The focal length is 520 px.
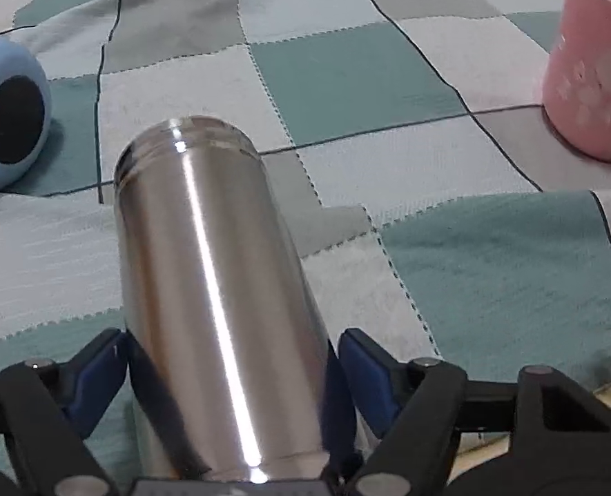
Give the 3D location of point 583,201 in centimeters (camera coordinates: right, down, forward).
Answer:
(12.9, -1.9, 21.2)

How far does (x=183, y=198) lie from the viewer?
150mm

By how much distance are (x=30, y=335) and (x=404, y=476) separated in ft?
0.571

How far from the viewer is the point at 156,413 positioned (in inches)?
4.68

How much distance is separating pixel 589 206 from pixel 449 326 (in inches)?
3.55

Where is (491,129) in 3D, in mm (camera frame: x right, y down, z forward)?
(104, -64, 269)

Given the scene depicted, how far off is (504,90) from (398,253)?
148 mm

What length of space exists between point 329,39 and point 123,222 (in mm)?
221

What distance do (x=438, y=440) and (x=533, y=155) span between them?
8.72 inches

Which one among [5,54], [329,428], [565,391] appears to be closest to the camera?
[565,391]

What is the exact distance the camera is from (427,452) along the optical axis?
0.241 feet

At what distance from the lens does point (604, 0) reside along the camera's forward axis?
19.3 centimetres

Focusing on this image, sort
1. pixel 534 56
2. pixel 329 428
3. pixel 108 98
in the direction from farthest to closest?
pixel 534 56, pixel 108 98, pixel 329 428

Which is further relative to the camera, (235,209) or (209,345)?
(235,209)

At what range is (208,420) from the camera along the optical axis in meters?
0.113

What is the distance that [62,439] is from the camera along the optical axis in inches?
2.75

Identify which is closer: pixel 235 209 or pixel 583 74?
pixel 235 209

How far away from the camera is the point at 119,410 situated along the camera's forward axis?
165 mm

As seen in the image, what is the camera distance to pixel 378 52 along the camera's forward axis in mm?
310

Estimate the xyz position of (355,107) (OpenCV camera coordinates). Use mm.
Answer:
(29, -77, 277)

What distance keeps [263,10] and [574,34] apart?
0.715 ft

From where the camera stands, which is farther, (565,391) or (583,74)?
(583,74)

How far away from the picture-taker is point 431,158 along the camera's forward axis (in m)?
0.253
